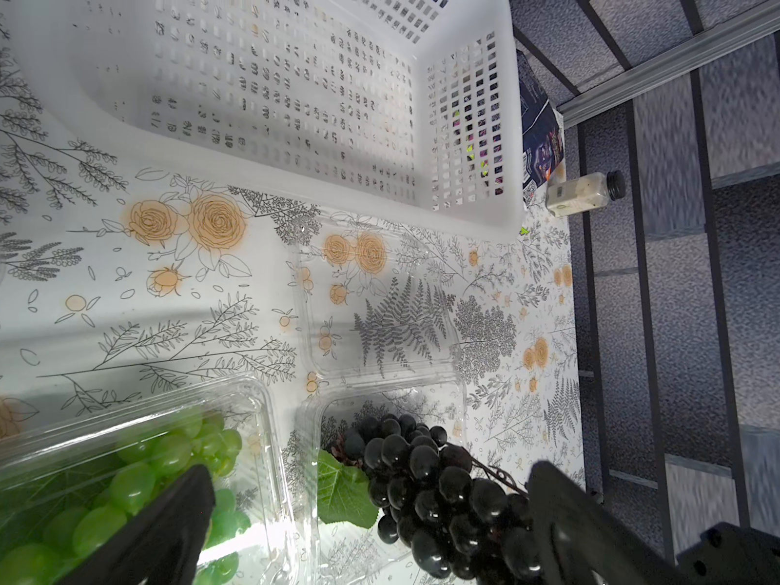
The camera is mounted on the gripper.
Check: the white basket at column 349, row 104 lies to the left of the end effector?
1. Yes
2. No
1
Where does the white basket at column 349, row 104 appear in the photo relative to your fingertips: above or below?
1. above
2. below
1
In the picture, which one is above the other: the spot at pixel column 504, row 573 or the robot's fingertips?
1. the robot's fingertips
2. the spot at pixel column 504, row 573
1
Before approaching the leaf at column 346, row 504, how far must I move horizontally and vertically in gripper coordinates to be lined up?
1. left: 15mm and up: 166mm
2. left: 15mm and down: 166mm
2
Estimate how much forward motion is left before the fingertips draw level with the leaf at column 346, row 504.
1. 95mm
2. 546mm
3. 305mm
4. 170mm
1
